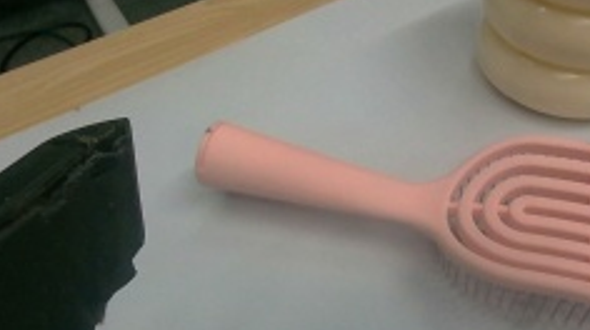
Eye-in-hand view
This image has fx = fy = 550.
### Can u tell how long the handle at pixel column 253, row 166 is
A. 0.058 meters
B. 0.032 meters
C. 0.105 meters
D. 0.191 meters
C. 0.105 meters

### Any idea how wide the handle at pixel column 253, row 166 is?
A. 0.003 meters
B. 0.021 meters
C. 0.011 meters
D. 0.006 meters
B. 0.021 meters

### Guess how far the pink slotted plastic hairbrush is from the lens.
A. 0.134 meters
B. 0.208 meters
B. 0.208 meters

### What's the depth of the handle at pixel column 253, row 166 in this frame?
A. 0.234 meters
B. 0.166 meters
A. 0.234 meters

